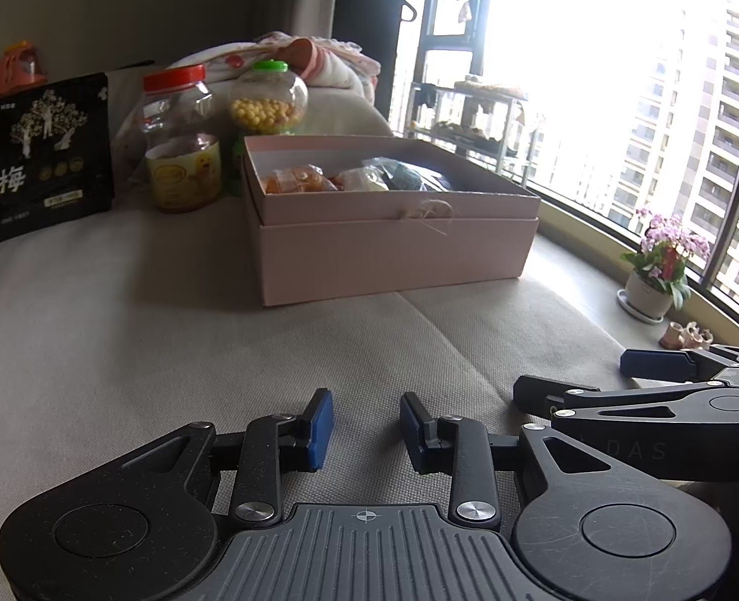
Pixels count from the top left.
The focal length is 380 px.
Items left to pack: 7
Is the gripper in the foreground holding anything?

No, its jaws are open and empty.

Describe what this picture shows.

An open black gripper faces a pink box of wrapped items on a grey cloth-like surface, with two jars and a black package behind it and a potted pink flower by a bright window.

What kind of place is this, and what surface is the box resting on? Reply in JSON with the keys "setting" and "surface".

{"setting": "indoor room beside a large window", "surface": "grey fabric-like covering"}

which is nearer, the surface at (x=167, y=503) or the surface at (x=89, y=186)
Answer in a sentence.

Pretty sure it's the surface at (x=167, y=503).

How far back from the lens is the spot at (x=163, y=341)? Tell me briefly.

About 0.185 m.

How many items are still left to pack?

7 items

